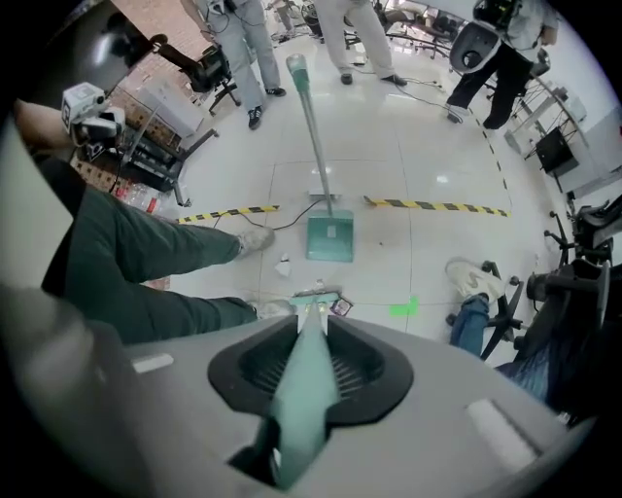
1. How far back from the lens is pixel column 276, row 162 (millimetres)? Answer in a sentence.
Looking through the camera, pixel column 276, row 162 is about 880 mm away.
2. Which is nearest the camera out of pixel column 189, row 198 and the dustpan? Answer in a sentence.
In this photo, of pixel column 189, row 198 and the dustpan, the one closer to the camera is the dustpan.
